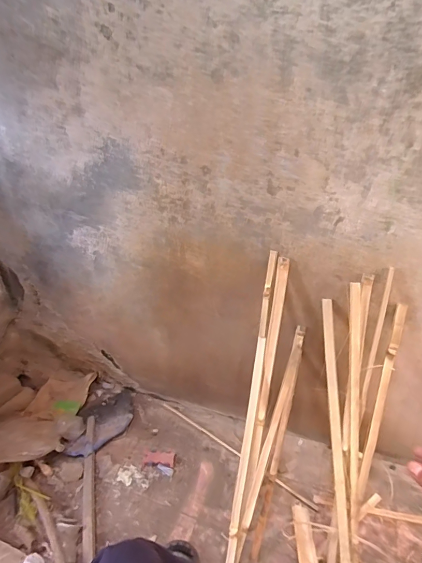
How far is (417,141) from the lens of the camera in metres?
0.647

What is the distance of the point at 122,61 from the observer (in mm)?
772

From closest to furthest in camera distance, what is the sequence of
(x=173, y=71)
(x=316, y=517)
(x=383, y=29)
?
(x=383, y=29), (x=173, y=71), (x=316, y=517)

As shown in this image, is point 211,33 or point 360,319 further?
point 360,319

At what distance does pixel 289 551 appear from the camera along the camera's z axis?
2.957ft

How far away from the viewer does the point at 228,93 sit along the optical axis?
72.3 cm

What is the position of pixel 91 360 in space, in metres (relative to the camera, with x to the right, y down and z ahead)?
(-0.473, 0.313, 1.393)

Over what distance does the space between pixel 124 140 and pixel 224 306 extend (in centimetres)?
51.2

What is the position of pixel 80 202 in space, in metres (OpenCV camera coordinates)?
(-0.373, -0.226, 1.004)

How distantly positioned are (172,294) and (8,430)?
76.0 cm

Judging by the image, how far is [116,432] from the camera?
1.234 m

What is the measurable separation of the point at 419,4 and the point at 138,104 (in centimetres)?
55.2

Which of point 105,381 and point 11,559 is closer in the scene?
point 11,559

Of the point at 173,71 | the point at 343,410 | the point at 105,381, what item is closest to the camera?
the point at 173,71

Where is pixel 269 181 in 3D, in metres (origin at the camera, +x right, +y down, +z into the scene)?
(0.130, -0.224, 0.787)

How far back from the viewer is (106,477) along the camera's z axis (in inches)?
44.09

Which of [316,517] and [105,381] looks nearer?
[316,517]

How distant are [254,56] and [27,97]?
0.585m

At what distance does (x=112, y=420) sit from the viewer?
125.9cm

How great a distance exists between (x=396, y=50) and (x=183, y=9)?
39.8 cm

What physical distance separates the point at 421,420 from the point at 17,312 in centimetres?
140.2

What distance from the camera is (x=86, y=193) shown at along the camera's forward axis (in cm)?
98.6

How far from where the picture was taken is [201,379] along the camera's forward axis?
3.930 feet
